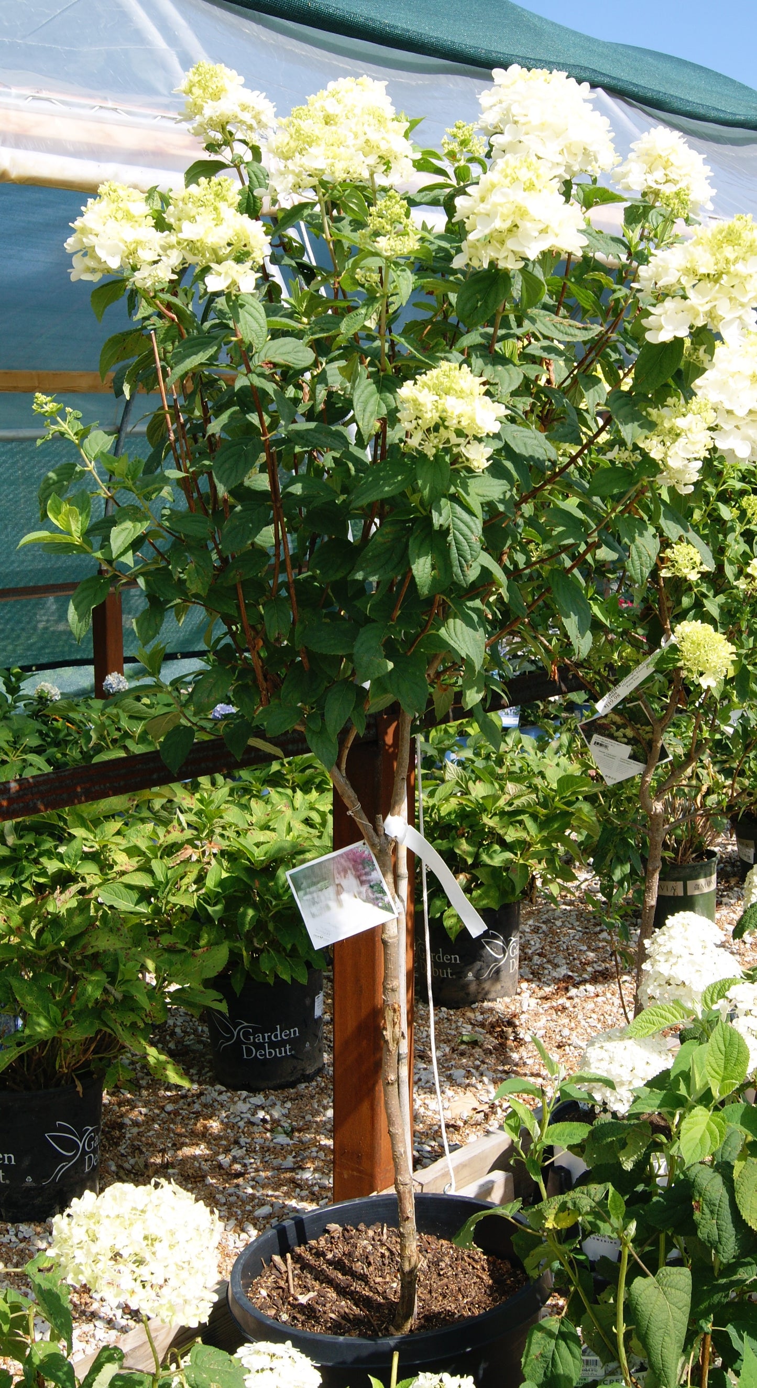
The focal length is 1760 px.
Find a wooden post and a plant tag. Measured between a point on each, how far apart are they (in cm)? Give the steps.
Wooden post: pixel (366, 988), depth ≈ 267.5 cm
Plant tag: pixel (437, 869), depth ≈ 241.2 cm
Offset in the image plane ≈ 23.0 cm
Depth offset = 267.5 − 241.2 = 26.3 cm
Total distance = √(offset in the image plane² + depth offset²) = √(23.0² + 26.3²) = 34.9 cm
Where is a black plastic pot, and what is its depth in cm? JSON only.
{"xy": [268, 1033], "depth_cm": 339.3}
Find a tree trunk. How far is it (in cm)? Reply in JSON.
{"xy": [394, 1016], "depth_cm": 238.0}
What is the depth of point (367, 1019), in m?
2.669
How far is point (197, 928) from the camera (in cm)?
316.0
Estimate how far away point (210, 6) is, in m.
4.386
